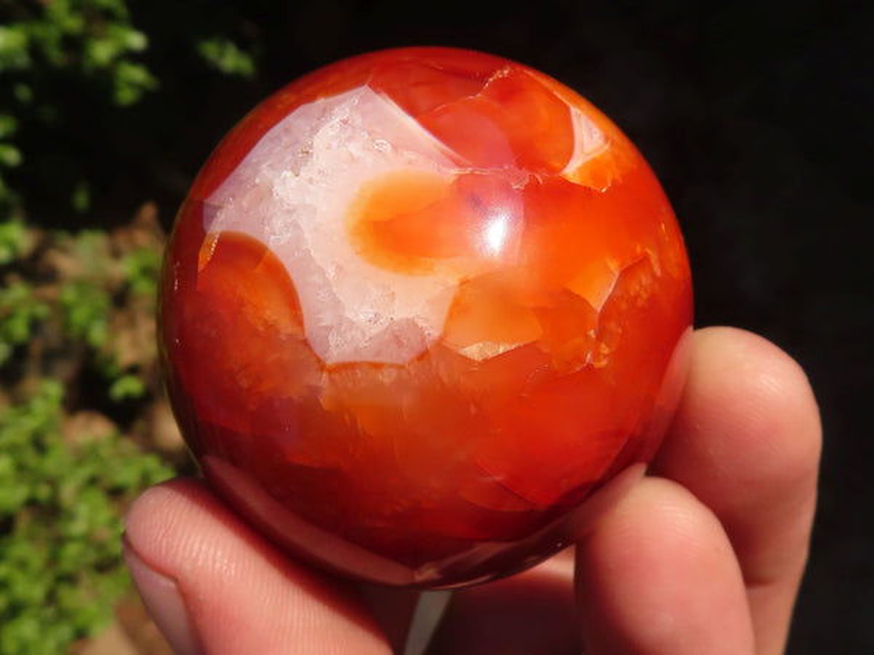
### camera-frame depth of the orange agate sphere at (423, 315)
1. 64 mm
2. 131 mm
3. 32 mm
2.

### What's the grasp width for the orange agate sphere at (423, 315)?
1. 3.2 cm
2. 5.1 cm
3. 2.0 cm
2.

